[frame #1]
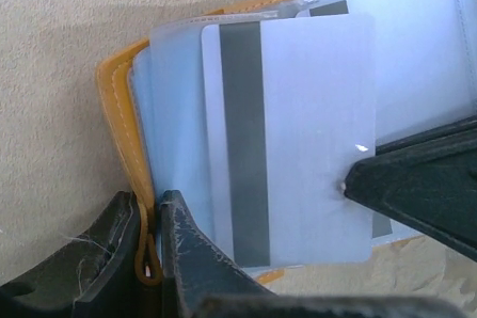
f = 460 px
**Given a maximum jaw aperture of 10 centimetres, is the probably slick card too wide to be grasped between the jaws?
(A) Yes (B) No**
(B) No

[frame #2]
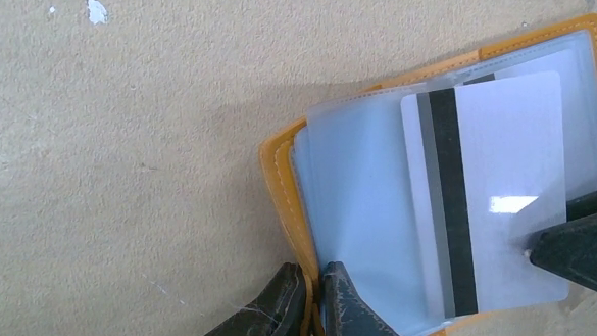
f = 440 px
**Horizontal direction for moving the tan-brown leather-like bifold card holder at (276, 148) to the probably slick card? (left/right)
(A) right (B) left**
(A) right

